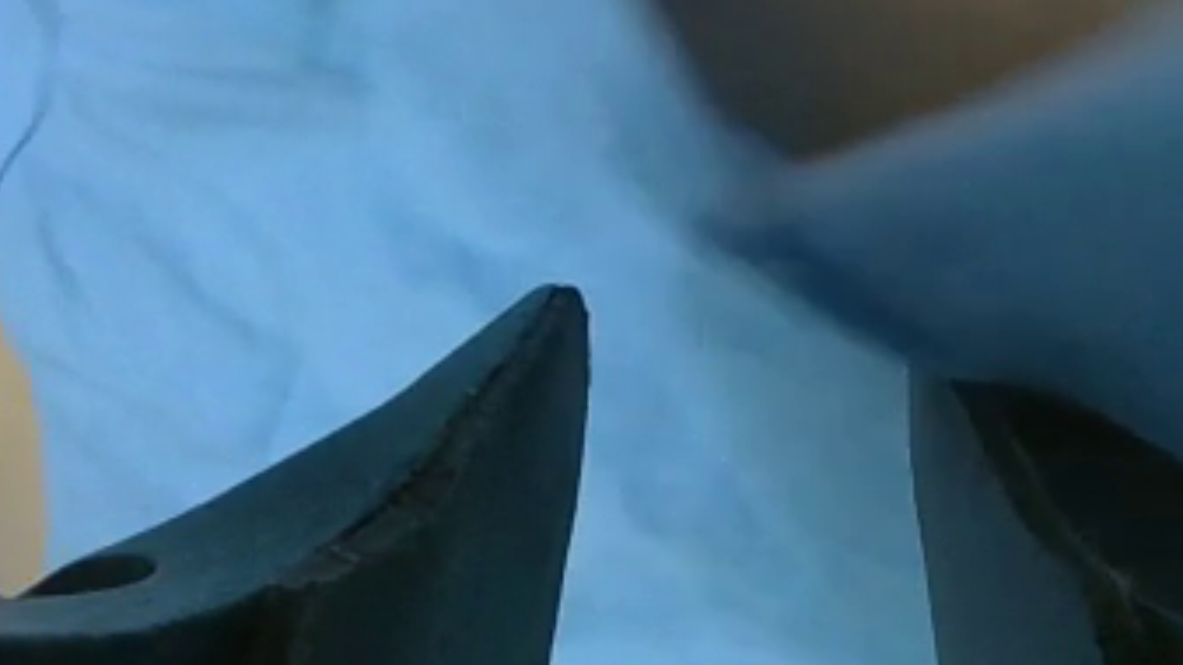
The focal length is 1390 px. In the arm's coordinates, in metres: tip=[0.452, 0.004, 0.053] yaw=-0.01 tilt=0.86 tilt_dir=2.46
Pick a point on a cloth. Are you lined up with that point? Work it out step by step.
Cloth: pixel (267, 22)
Spot straight below the gripper: (788, 292)
Error right in the picture ≈ -0.099 m
Error up in the picture ≈ 0.013 m
Picture right, in the arm's axes = (cos(yaw), sin(yaw)) = (cos(-0.01), sin(-0.01)) = (1.000, -0.010)
Picture up, in the arm's axes = (-sin(yaw), cos(yaw)) = (0.010, 1.000)
Move = error right × picture right + error up × picture up = -0.099 × (1.000, -0.010) + 0.013 × (0.010, 1.000) = (-0.099, 0.014) m
New position = tip + move = (0.452, 0.004) + (-0.099, 0.014) = (0.353, 0.018) m
Length of the move = √((-0.099)² + 0.014²) = 0.100 m
Lined up (within 0.02 m)? 0.100 ≥ 0.02, so no
